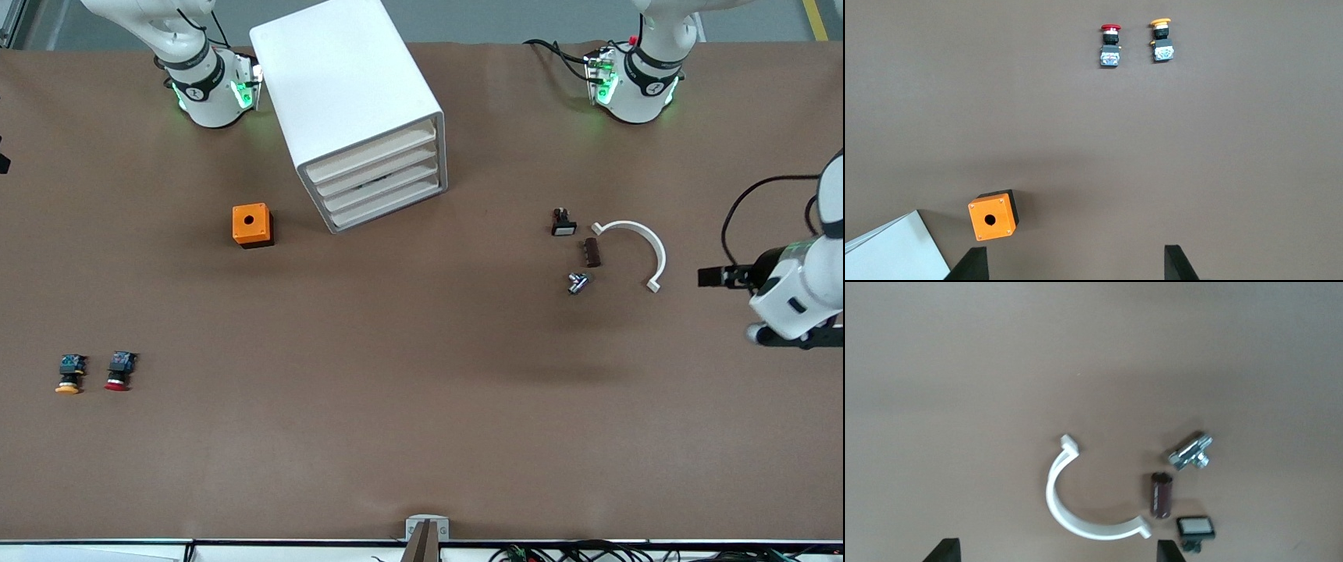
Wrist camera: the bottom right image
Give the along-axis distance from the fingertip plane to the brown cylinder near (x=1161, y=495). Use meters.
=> approximately 0.284 meters
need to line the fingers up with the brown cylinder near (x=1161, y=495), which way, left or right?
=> right
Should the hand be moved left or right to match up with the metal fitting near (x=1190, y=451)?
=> right
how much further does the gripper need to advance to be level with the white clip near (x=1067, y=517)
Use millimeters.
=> approximately 317 millimeters
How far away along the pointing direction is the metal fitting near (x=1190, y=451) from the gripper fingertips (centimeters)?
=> approximately 27.0 centimeters
